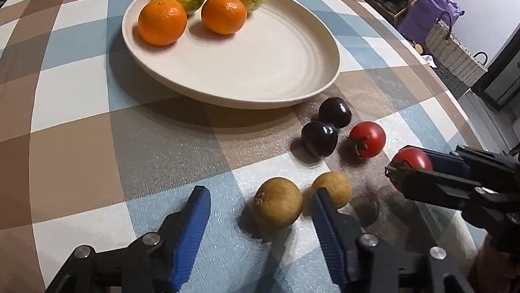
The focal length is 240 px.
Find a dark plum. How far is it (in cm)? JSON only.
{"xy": [335, 112], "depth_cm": 20.0}
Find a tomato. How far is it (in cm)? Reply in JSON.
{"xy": [368, 135], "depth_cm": 18.6}
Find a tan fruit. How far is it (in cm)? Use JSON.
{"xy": [337, 183], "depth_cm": 15.0}
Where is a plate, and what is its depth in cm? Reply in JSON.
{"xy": [282, 56], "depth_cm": 25.1}
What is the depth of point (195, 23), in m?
0.24
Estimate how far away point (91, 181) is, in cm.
12.8
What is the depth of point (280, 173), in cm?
17.4
